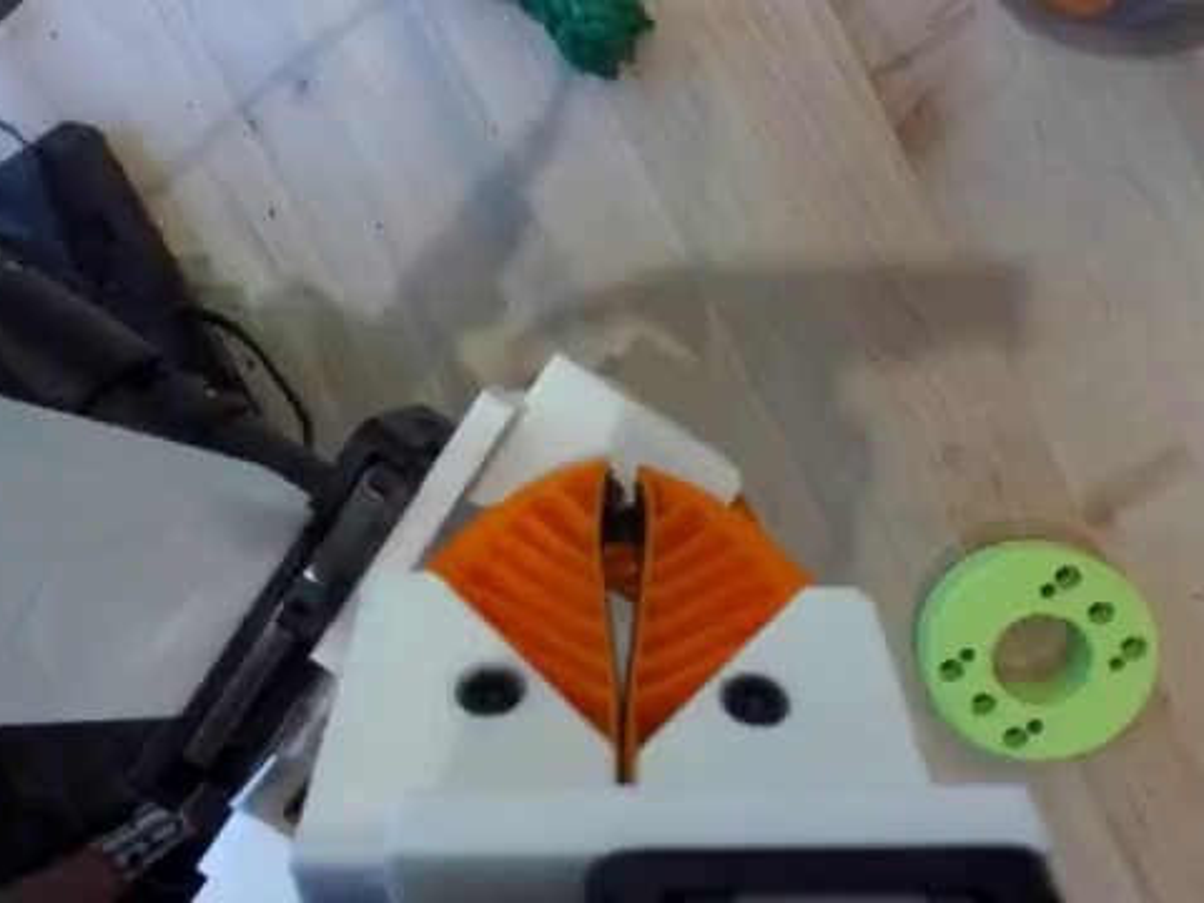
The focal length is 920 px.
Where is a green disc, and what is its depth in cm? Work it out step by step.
Pixel: (1039, 635)
Opposite edges: (916, 650), (1157, 650)
Size in the image = 1157 - 916 = 241 px
Physical size: about 9.1 cm
Depth = focal length * physical size / size in the image = 920 * 9.1 / 241 = 34.7 cm
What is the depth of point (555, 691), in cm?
12.1
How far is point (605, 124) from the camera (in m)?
0.372
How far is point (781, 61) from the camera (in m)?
0.360
